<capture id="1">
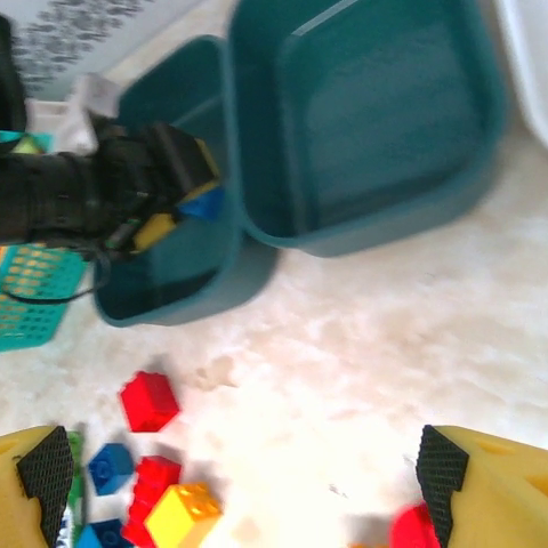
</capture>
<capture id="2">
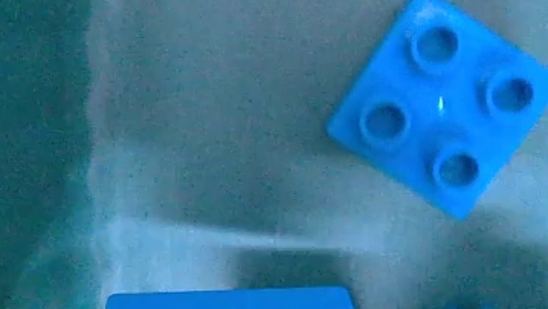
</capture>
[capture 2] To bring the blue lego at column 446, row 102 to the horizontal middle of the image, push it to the left.
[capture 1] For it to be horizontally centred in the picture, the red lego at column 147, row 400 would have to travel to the right.
